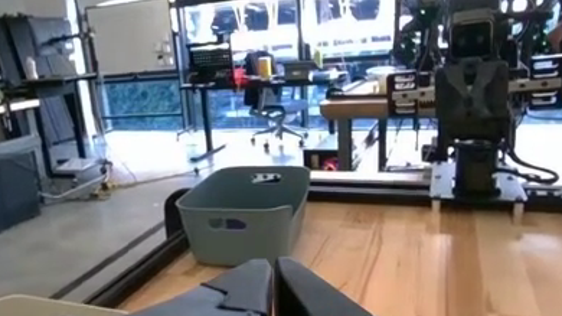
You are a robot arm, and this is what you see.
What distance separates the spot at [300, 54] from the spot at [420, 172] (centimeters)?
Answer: 360.9
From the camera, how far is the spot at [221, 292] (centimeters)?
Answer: 8.2
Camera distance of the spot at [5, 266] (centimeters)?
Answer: 246.1
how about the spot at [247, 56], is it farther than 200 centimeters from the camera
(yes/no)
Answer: Yes.
